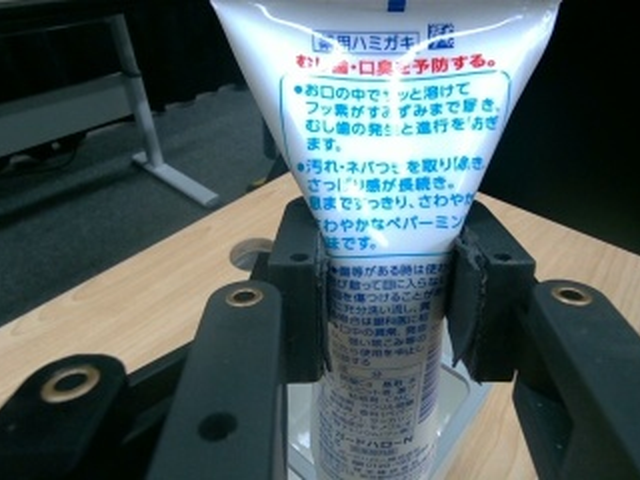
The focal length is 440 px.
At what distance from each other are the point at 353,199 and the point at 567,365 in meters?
0.049

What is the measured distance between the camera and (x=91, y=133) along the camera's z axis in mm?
2075

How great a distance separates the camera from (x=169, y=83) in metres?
2.228

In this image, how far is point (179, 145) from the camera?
78.67 inches

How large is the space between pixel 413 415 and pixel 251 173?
1.763m

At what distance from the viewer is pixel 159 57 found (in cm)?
213.8

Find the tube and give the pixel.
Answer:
[389,201]

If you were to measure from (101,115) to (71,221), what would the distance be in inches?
15.23

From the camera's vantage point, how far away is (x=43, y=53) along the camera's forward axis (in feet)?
5.310

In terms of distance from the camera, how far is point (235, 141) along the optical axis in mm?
2035

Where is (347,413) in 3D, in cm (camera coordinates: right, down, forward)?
(0.7, 4.3, 10.9)

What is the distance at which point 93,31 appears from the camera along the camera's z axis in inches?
66.99

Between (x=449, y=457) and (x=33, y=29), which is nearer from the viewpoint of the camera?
(x=449, y=457)

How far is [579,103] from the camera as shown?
0.520m

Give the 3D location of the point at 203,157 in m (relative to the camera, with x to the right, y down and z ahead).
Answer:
(-0.500, -0.358, 1.912)

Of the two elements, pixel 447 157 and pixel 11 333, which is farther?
pixel 11 333

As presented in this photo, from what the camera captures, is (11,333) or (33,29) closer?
(11,333)

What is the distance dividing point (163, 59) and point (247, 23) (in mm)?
2349
